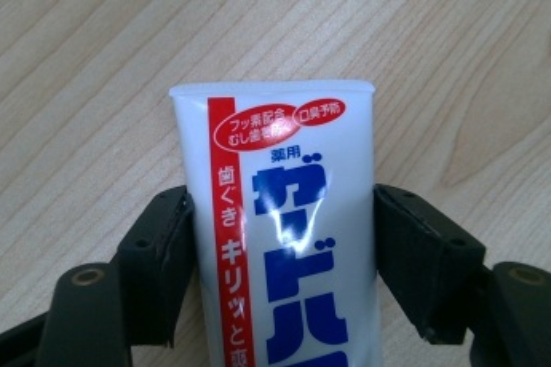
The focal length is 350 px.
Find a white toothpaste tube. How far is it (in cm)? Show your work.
Pixel: (281, 240)
Edges: (195, 235), (372, 230)
Apparent size = sqrt((372 - 195)^2 + (235 - 230)^2) = 177 px
Physical size ≈ 4.3 cm
Depth = focal length * physical size / apparent size = 350 * 4.3 / 177 = 8.5 cm
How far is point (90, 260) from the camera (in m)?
0.11
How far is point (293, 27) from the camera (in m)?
0.11
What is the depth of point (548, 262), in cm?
10.9
